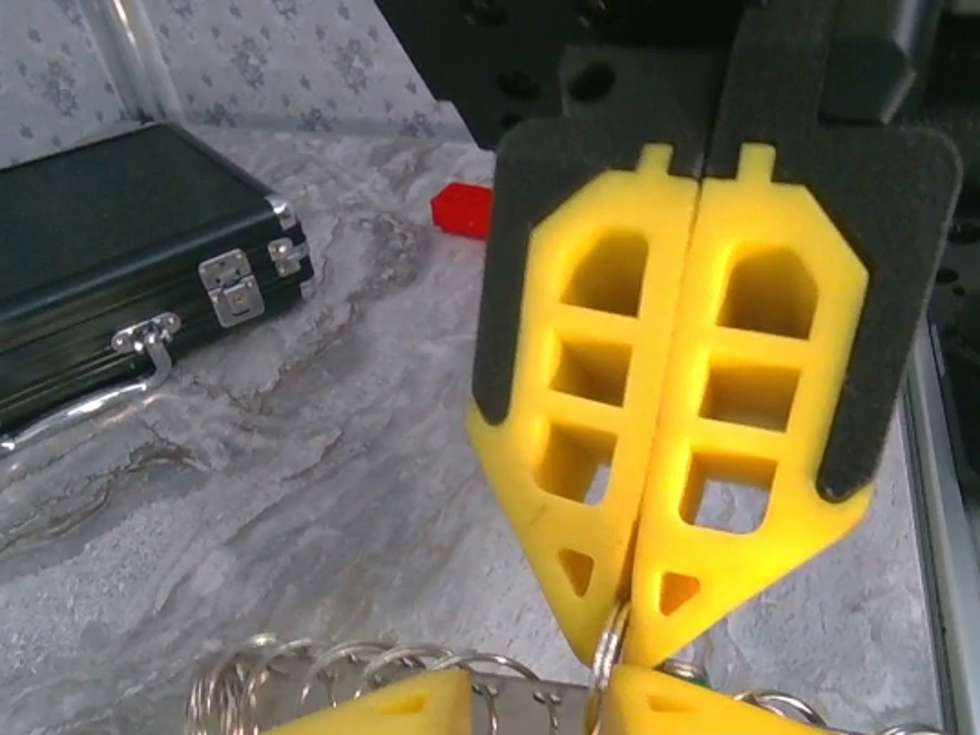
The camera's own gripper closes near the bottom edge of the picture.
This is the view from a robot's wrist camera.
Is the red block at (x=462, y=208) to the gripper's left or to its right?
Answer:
Left.
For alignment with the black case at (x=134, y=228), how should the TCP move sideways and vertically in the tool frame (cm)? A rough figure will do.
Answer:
22 cm to the left and 1 cm up.
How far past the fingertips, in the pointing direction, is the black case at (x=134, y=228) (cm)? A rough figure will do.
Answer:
33 cm.
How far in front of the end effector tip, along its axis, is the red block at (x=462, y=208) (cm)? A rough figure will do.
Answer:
44 cm.
